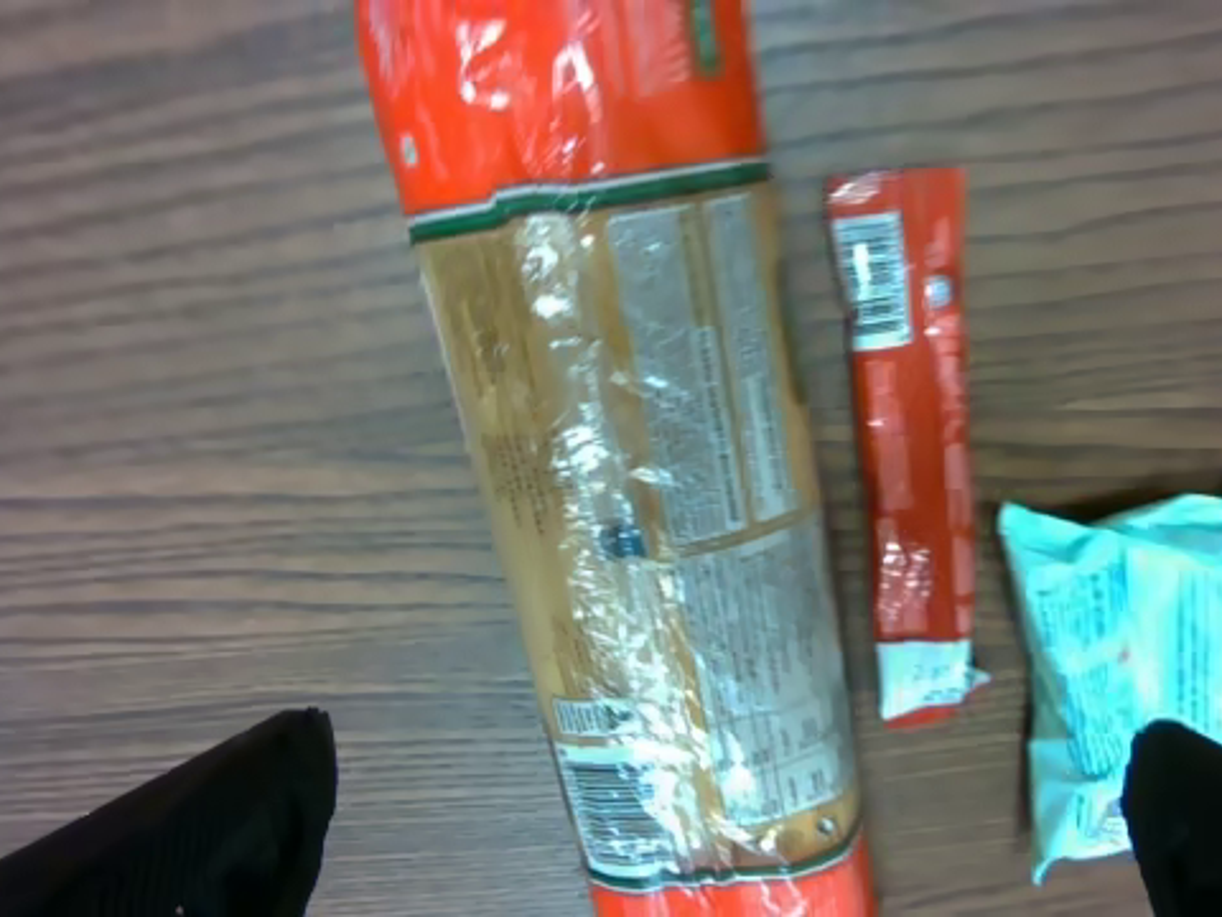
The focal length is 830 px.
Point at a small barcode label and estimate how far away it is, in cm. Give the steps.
Location: (869, 238)
Endpoints: (866, 217), (881, 346)
Size in the image = √((881 − 866)² + (346 − 217)²) = 130 px
Real size ≈ 3.2 cm
Depth = focal length × real size / size in the image = 830 × 3.2 / 130 = 20.4 cm
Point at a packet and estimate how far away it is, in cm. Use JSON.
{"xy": [1151, 589], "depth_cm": 21.3}
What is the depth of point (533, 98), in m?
0.160
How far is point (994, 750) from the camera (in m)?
0.259
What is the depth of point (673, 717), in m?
0.207
